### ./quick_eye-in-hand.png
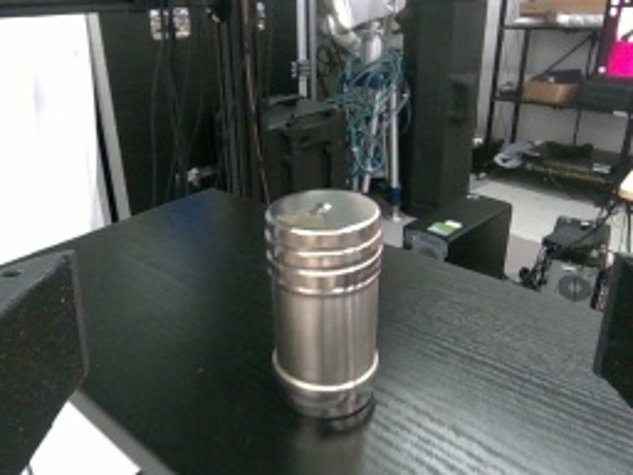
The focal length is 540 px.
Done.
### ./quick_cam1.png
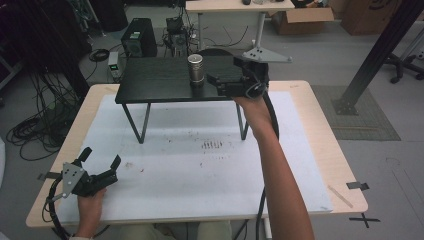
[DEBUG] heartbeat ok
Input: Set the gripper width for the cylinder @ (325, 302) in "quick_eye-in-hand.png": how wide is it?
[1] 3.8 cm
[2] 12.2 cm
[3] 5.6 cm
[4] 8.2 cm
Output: 1
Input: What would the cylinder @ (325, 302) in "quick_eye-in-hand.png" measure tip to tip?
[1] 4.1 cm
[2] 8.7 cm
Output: 2
